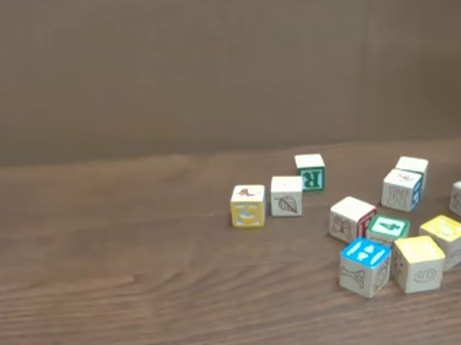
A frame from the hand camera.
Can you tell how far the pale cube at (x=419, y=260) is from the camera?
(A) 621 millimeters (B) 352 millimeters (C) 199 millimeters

B

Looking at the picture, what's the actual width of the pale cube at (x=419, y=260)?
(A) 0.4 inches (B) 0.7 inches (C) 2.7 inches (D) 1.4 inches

D

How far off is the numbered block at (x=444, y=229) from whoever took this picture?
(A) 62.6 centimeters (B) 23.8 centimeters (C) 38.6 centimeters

C

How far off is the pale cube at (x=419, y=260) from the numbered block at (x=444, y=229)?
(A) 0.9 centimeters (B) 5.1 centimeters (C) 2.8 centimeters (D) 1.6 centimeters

B

